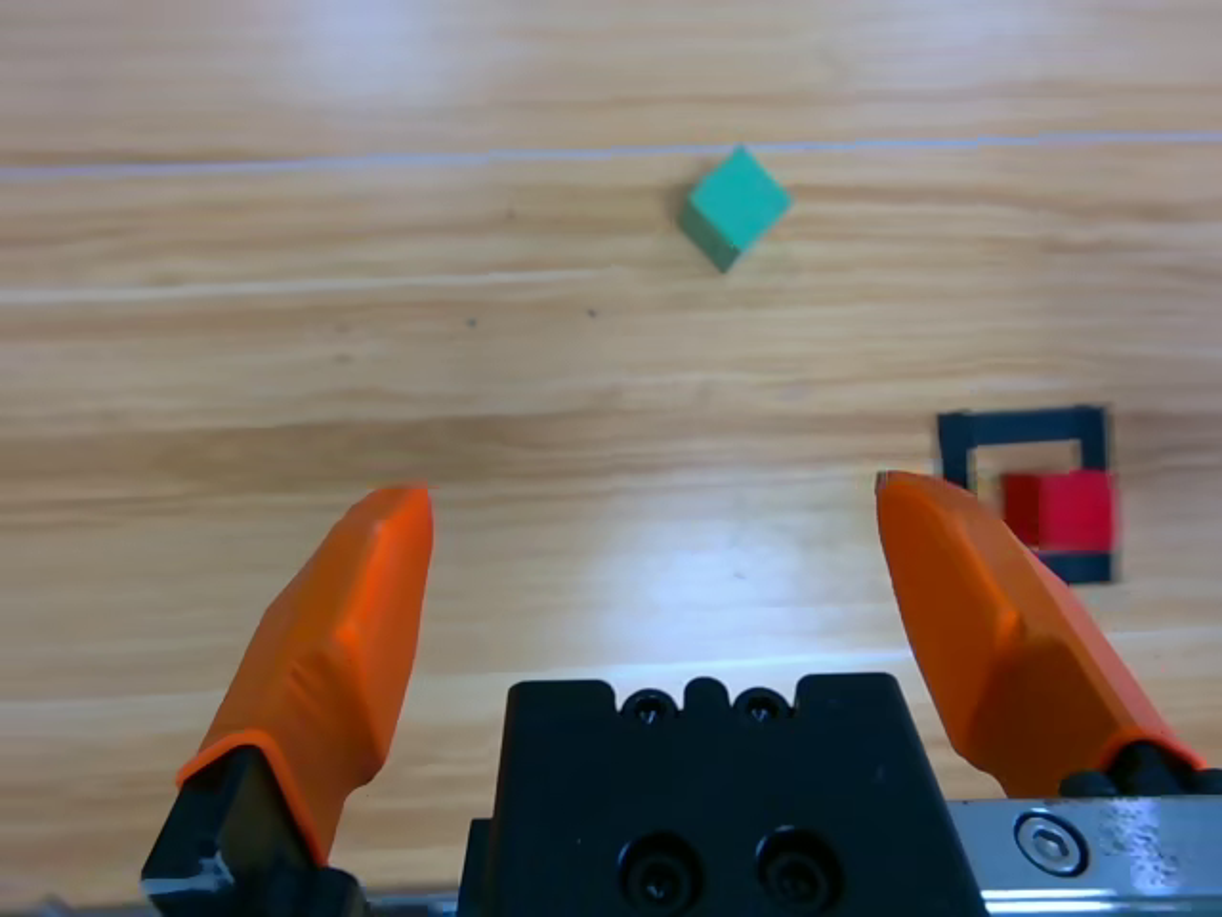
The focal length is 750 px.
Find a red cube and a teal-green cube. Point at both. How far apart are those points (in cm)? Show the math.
Red cube: pixel (1054, 511), depth ≈ 38.5 cm
Teal-green cube: pixel (736, 201), depth ≈ 37.8 cm
Offset across the image ≈ 22.8 cm
Depth offset = 38.5 - 37.8 = 0.7 cm
Total distance = sqrt(offset across the image^2 + depth offset^2) = sqrt(22.8^2 + 0.7^2) = 22.8 cm
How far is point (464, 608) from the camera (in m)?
0.407
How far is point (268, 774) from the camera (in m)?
0.080
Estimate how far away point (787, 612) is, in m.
0.415
